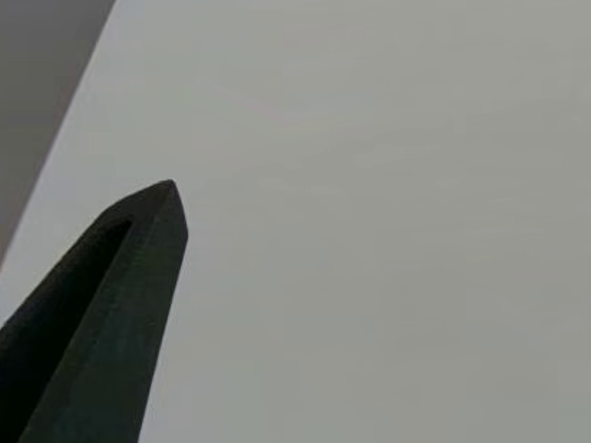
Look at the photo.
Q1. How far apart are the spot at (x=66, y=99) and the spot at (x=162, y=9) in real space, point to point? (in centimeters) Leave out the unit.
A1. 23.1

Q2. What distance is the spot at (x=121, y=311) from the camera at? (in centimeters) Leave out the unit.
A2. 10.4

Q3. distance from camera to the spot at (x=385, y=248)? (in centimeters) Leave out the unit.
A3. 42.8

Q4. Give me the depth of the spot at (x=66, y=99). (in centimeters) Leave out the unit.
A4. 87.5

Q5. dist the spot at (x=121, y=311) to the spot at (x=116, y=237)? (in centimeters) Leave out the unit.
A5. 1.4

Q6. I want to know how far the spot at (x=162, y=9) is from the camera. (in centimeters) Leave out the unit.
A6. 67.4

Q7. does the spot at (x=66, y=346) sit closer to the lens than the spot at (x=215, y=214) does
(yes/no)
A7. Yes

